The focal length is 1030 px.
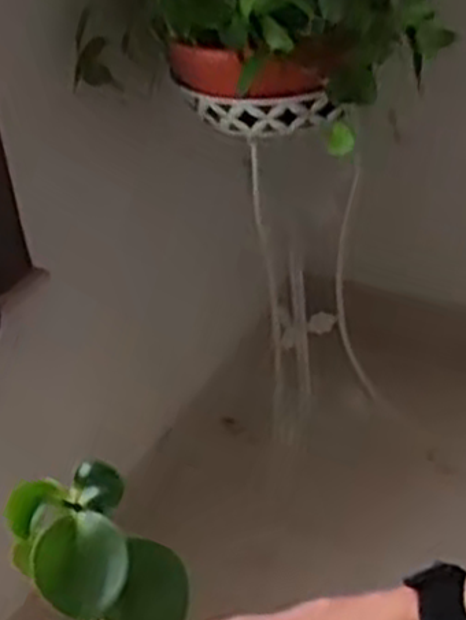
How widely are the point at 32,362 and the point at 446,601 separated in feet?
4.121

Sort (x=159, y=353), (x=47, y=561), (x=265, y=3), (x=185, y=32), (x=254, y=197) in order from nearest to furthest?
(x=47, y=561) → (x=265, y=3) → (x=185, y=32) → (x=254, y=197) → (x=159, y=353)

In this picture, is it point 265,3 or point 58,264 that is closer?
point 265,3

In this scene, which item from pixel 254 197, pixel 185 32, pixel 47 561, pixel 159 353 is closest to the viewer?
pixel 47 561

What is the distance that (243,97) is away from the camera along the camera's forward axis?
4.430 ft

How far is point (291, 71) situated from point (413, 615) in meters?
0.951

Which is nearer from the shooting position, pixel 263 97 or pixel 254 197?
pixel 263 97

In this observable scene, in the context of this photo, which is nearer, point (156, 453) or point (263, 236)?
point (263, 236)

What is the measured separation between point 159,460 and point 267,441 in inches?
7.79

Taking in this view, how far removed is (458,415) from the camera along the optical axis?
1.893 metres

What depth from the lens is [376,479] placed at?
190.2 centimetres

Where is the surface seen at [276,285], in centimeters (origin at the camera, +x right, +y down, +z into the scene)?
(6.9, -3.9, 165.4)

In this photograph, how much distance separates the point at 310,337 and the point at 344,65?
0.573m

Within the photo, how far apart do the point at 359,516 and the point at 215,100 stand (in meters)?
0.899

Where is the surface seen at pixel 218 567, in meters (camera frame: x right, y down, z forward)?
(-0.027, 0.474, 1.878)

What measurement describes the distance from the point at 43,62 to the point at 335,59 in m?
0.408

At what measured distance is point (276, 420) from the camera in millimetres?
1824

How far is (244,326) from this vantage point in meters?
1.696

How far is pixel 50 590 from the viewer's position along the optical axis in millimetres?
434

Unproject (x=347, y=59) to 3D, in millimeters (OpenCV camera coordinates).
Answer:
(140, -306, 1284)

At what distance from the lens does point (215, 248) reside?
5.136 ft

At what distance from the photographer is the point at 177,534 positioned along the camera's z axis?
1.845m

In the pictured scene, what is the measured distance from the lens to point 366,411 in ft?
6.059
